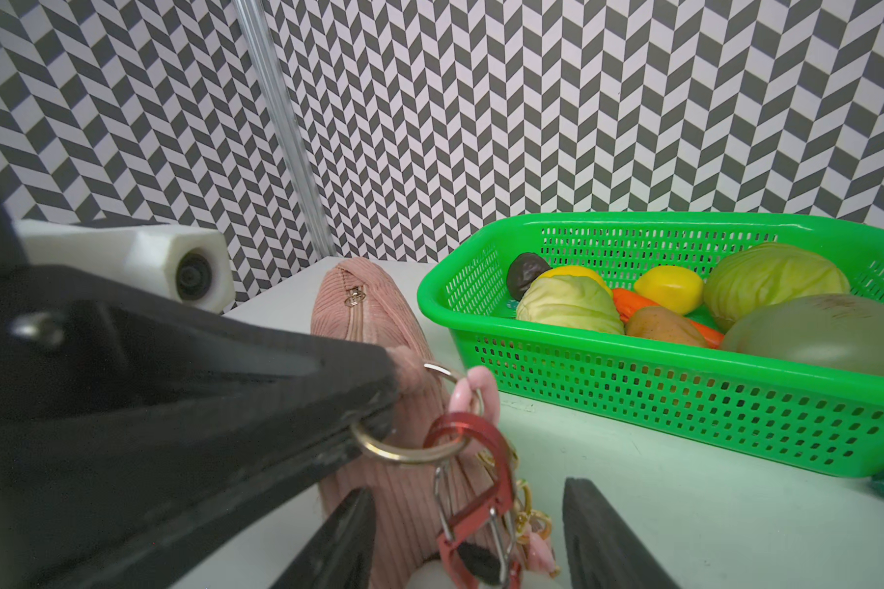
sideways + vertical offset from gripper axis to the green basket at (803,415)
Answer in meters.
0.209 m to the right and 0.053 m down

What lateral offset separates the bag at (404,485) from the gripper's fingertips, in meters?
0.014 m to the left

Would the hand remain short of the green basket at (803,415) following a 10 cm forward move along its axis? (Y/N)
N

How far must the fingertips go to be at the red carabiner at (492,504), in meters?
0.015 m

